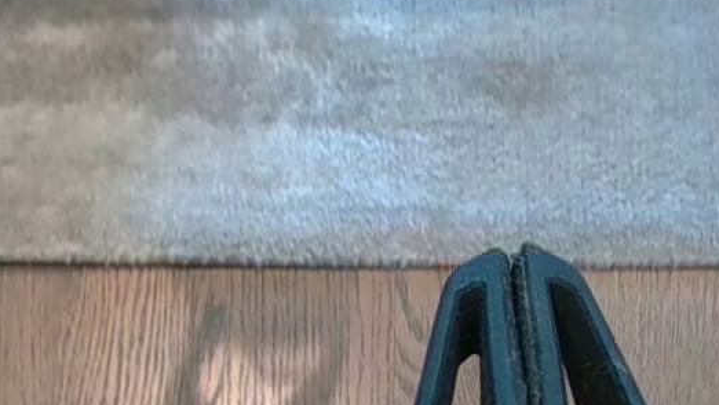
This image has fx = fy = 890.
Operator: How far does the camera sit from the surface at (58, 255), in centimeters? Format: JSON
Robot: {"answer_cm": 68.3}
Operator: Measure the surface at (42, 398) to the surface at (296, 295), straight line. In centimeters, please. Format: JSON
Robot: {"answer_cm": 20.1}
Operator: Between the surface at (179, 325) and the surface at (262, 188), what's the distance, in centimeters? Format: JSON
Robot: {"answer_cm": 11.9}
Operator: What is the depth value of the surface at (362, 240), in centimeters? Format: JSON
Robot: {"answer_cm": 66.2}
Operator: Depth of the surface at (42, 398) from the viewer, in centimeters? Format: JSON
Robot: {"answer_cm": 66.3}
Operator: please estimate depth for the surface at (262, 188)
In centimeters, please. Format: JSON
Robot: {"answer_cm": 68.1}
Operator: If I'm looking through this camera, how far away is the surface at (179, 325), in centimeters? Format: JSON
Robot: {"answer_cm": 66.8}
Operator: Give me the depth of the surface at (296, 295). In centimeters, please. Format: JSON
Robot: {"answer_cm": 66.4}
